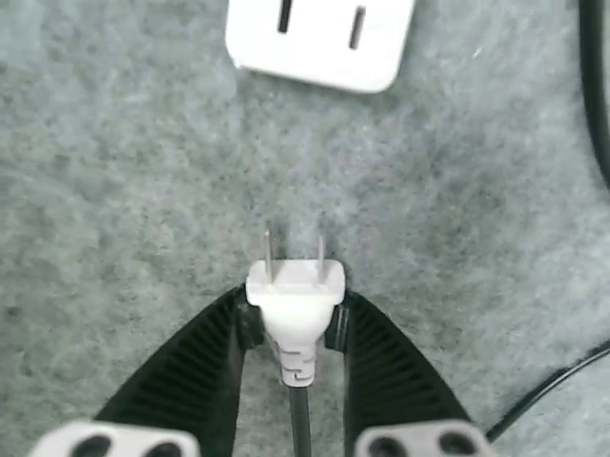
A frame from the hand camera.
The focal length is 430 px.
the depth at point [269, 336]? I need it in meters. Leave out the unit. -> 0.118
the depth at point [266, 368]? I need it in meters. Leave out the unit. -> 0.130
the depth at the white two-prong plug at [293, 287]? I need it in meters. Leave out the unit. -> 0.108
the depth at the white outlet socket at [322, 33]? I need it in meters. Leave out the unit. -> 0.072
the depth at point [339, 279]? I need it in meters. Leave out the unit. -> 0.111
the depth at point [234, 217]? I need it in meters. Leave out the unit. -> 0.108
